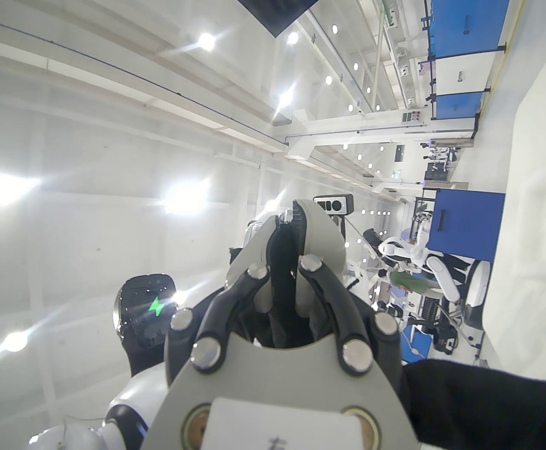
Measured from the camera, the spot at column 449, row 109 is 12.8 feet away.
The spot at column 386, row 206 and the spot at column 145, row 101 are 23.5 feet apart.
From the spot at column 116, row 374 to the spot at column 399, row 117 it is 22.0 feet.
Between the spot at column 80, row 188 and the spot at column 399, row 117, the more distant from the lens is the spot at column 399, row 117.
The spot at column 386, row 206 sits 23.0 feet from the camera.
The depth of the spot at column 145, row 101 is 8.1 feet.
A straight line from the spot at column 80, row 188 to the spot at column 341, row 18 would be 19.0 feet long.
